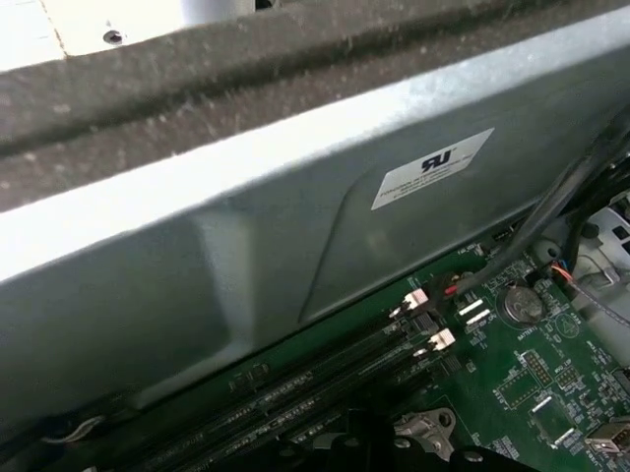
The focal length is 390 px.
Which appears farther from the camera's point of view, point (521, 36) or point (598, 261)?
point (598, 261)

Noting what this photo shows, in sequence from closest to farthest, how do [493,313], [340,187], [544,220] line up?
[340,187] < [544,220] < [493,313]

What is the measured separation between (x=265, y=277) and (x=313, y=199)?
0.032 m

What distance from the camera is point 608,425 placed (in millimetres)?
175

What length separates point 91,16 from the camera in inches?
9.46

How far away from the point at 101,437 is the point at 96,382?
53mm

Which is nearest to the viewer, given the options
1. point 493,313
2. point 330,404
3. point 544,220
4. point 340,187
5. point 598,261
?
point 340,187

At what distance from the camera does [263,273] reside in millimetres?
96

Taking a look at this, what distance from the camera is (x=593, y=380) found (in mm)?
187

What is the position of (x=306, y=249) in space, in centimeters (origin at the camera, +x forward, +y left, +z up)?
(9.5, 0.2, -0.2)

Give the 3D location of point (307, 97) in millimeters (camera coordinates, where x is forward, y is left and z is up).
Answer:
(39, 1, 14)

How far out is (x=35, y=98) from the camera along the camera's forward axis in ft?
0.106

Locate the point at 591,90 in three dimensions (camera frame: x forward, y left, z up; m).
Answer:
(0.098, -0.070, 0.038)

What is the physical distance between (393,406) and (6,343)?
144 millimetres

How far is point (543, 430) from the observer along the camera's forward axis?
0.173 meters

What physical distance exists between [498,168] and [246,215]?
8.8 centimetres

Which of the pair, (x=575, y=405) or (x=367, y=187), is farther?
(x=575, y=405)

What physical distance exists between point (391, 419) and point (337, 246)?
3.94 inches

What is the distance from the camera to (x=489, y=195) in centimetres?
14.6

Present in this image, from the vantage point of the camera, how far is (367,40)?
0.042 meters

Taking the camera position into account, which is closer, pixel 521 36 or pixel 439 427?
pixel 521 36

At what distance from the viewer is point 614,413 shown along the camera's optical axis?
0.181 m

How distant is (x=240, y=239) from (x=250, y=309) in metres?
0.047
